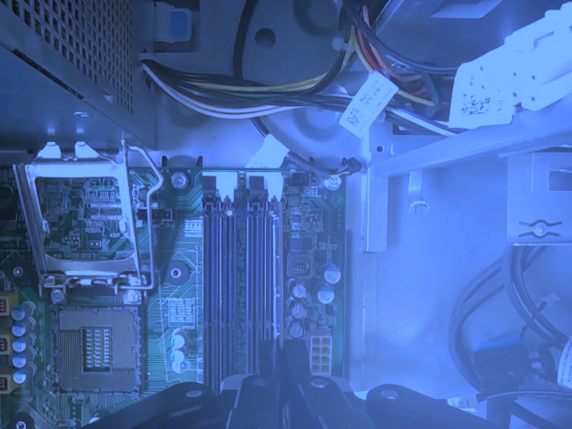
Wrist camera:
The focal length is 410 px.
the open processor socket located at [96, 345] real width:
4.0 centimetres.
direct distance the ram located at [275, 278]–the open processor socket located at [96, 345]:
9.1 centimetres.
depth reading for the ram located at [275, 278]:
18.4 centimetres.
